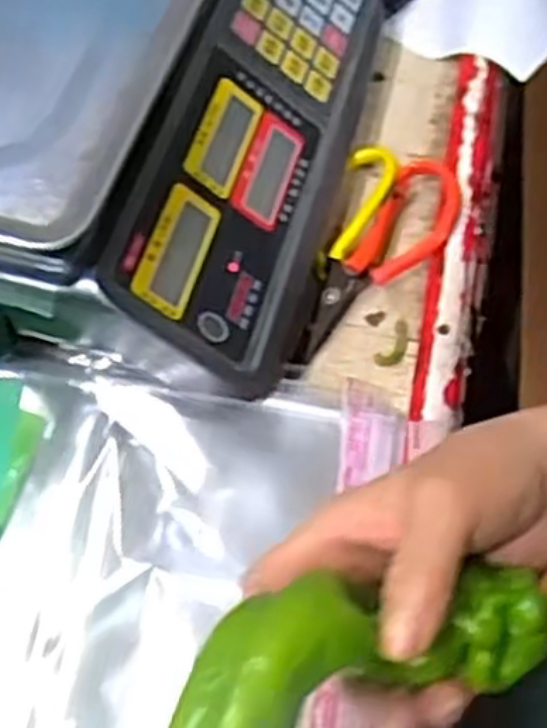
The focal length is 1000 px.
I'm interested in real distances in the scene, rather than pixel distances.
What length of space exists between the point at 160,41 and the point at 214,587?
0.950ft

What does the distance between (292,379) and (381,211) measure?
0.404ft

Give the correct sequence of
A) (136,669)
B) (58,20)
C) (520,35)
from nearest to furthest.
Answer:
1. (136,669)
2. (58,20)
3. (520,35)

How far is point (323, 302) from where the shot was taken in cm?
57.5

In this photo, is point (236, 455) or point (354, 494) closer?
point (354, 494)

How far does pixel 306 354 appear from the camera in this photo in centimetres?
56.3

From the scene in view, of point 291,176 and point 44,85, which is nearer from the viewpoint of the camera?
point 44,85

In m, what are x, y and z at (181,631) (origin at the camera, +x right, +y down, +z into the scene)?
(-0.043, 0.120, 0.462)

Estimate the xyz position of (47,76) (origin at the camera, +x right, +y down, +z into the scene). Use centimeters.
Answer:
(-12.0, -15.3, 51.3)

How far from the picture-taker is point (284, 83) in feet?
1.933

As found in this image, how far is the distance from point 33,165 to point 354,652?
0.278 m

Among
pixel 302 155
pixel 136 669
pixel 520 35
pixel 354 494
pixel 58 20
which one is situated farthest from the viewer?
pixel 520 35

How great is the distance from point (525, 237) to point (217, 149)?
882 millimetres

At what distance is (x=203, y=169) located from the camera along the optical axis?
53.6 cm

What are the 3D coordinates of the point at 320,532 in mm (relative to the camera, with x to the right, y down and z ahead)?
(17, 64, 393)

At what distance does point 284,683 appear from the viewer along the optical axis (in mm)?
316

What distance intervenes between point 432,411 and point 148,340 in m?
0.147

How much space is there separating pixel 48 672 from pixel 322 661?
19.5cm

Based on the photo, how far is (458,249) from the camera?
0.576 m

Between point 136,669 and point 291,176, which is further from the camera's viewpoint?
point 291,176

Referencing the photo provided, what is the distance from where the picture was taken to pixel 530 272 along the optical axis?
4.533 ft

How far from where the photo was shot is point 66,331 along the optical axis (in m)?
0.507

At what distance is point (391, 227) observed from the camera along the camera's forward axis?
60.3 cm
